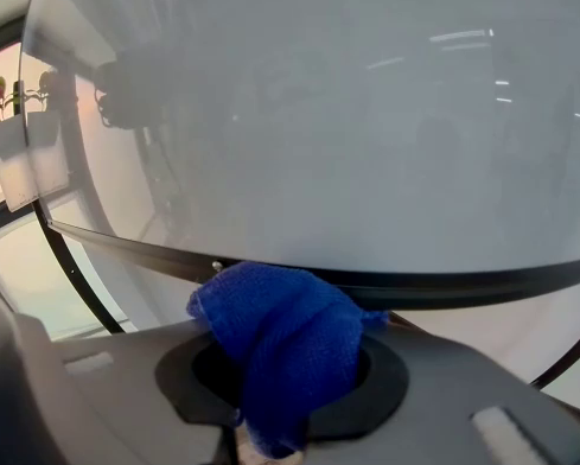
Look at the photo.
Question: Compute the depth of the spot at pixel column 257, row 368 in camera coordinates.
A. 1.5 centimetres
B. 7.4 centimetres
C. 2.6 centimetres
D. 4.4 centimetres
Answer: B

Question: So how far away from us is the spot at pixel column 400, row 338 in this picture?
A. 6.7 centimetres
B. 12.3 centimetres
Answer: A

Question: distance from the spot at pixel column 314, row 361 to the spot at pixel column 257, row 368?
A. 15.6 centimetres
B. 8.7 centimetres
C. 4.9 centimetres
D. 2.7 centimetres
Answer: D

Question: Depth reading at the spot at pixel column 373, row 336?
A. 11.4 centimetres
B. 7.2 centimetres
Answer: B

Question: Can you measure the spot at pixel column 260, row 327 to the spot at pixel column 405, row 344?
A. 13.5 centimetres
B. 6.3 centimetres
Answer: B

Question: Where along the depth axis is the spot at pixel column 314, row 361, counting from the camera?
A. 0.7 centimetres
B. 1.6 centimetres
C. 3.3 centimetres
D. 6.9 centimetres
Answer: D

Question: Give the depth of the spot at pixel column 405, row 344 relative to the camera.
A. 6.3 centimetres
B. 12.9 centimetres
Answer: A

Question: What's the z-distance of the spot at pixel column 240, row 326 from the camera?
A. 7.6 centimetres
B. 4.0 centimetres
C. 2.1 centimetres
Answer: A

